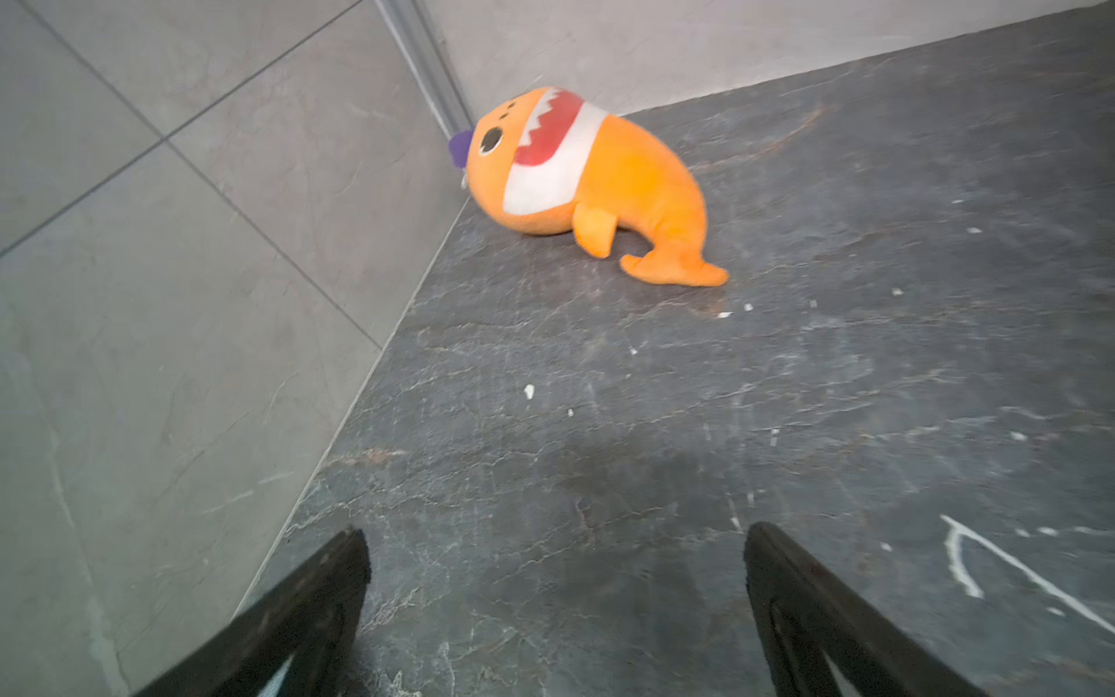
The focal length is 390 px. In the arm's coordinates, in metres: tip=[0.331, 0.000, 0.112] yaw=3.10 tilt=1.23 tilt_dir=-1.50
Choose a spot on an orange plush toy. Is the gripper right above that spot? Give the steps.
Orange plush toy: at (563, 168)
Going straight down, the gripper lands at: (632, 623)
Error right in the picture ≈ -0.003 m
Error up in the picture ≈ 0.244 m
Picture right, in the arm's axes = (cos(yaw), sin(yaw)) = (cos(3.10), sin(3.10)) = (-0.999, 0.042)
Picture up, in the arm's axes = (-sin(yaw), cos(yaw)) = (-0.042, -0.999)
Move = error right × picture right + error up × picture up = -0.003 × (-0.999, 0.042) + 0.244 × (-0.042, -0.999) = (-0.007, -0.244) m
Target = tip + move = (0.331, 0.000) + (-0.007, -0.244) = (0.324, -0.244) m
Distance to move = √((-0.007)² + (-0.244)²) = 0.244 m
Lined up (within 0.02 m)? 0.244 ≥ 0.02, so no
